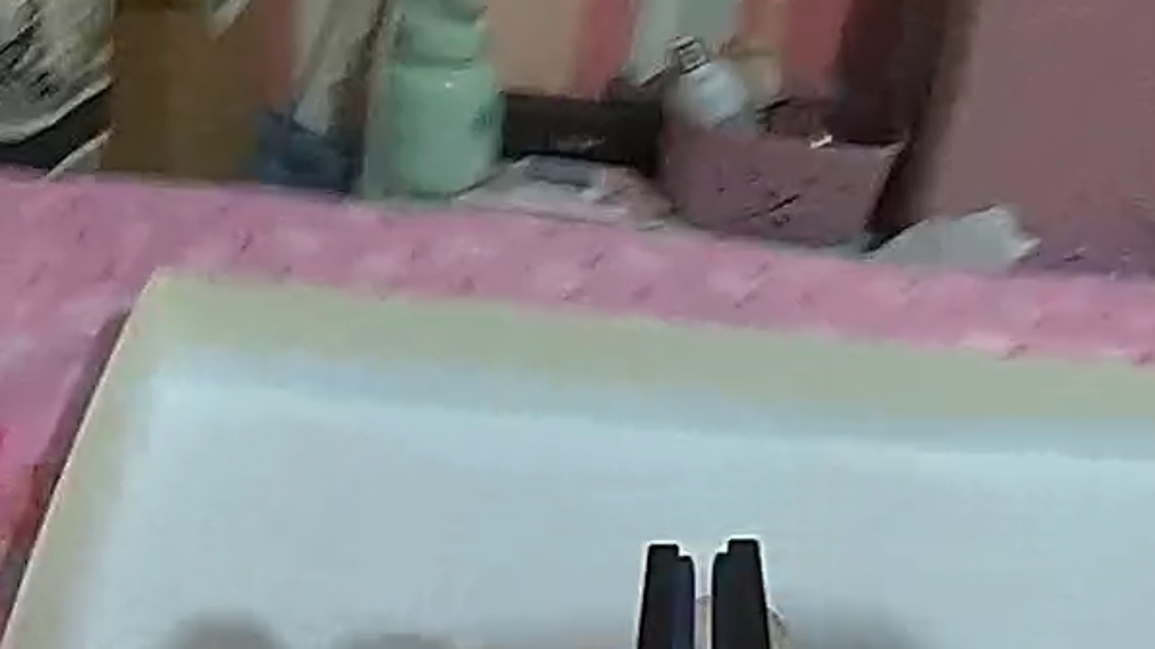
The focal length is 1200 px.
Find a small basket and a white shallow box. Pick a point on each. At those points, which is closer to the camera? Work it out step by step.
Small basket: at (780, 185), depth ≈ 97.7 cm
White shallow box: at (1136, 613), depth ≈ 28.9 cm
Compare the depths: 28.9 < 97.7
Answer: white shallow box
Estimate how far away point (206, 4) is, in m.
0.718
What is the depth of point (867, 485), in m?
0.308
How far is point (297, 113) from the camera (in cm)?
100.1
